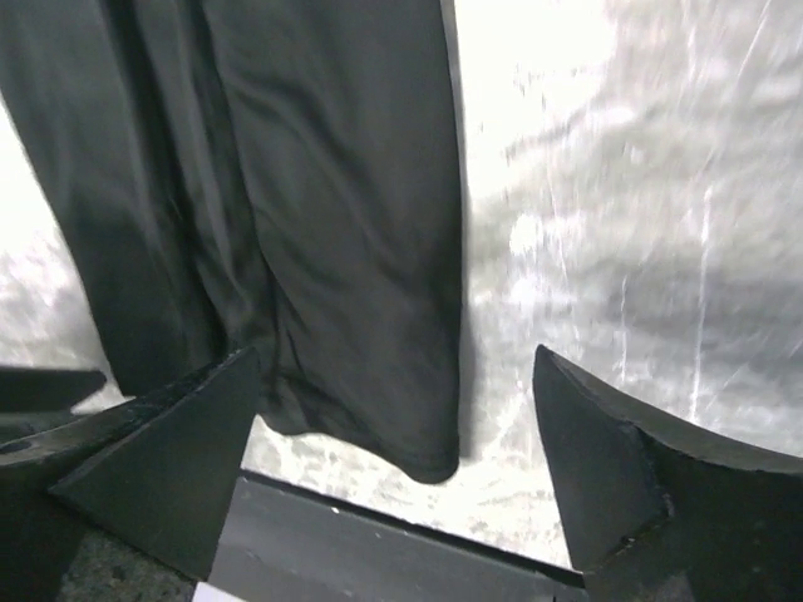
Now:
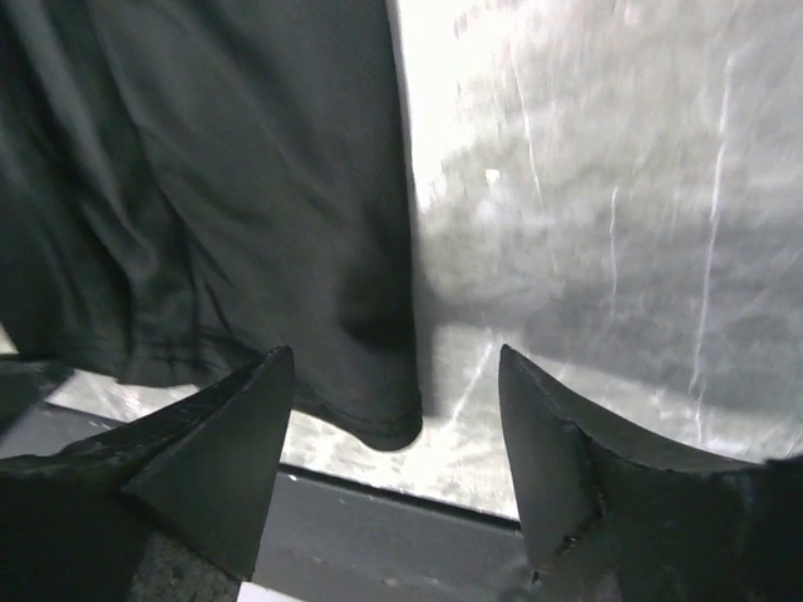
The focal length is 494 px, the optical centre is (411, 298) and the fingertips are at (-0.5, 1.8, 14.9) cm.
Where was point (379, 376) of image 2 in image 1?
[427, 417]
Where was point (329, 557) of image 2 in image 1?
[360, 591]
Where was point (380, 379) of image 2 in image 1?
[427, 419]
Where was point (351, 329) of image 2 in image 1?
[407, 375]
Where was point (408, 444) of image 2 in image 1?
[446, 479]
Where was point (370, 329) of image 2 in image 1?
[423, 376]
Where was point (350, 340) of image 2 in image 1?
[405, 384]
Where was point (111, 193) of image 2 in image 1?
[224, 255]
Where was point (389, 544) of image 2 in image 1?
[417, 580]
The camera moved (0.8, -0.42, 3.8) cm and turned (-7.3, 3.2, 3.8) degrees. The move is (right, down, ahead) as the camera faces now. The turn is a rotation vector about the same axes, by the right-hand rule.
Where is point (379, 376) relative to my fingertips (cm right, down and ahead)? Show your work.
Match in image 1: (427, 417)
Lens distortion: small
With the camera's turn undone = (427, 417) rotated by (7.3, -3.2, -3.8) degrees = (405, 352)
Disparity in x = 405 - 379 = 26 px
Pixels from centre = 405 - 411 = -6 px
Depth = (focal length * move right - pixels from centre * move ahead) / disparity = (494 * 0.8 - (-6) * 3.8) / 26 = (395.2 - (-22.8)) / 26 = 418 / 26 = 16.1 cm
Right of the camera = (x - centre x) * depth / focal length = (379 - 411) * 16.1 / 494 = -1.0 cm
Down from the camera = (y - centre y) * depth / focal length = (376 - 298) * 16.1 / 494 = 2.5 cm
From the fingertips = (right, down, depth) - fingertips = (-1.0, 2.5, 16.1) - (-0.5, 1.8, 14.9) = (-0.5, 0.7, 1.2) cm
Would closing now pinch that exact spot? maybe
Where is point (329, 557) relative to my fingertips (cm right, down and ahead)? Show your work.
Match in image 1: (360, 591)
Lens distortion: small
With the camera's turn undone = (360, 591) rotated by (7.3, -3.2, -3.8) degrees = (353, 516)
Disparity in y = 516 - 557 = -41 px
Pixels from centre = 516 - 298 = 218 px
Depth = (focal length * move down - pixels from centre * move ahead) / disparity = (494 * (-0.42) - 218 * 3.8) / (-41) = (-207.48 - 828.4) / (-41) = -1035.88 / (-41) = 25.3 cm
Right of the camera = (x - centre x) * depth / focal length = (329 - 411) * 25.3 / 494 = -4.2 cm
Down from the camera = (y - centre y) * depth / focal length = (557 - 298) * 25.3 / 494 = 13.3 cm
From the fingertips = (right, down, depth) - fingertips = (-4.2, 13.3, 25.3) - (-0.5, 1.8, 14.9) = (-3.7, 11.5, 10.4) cm
Would closing now pinch that exact spot? no
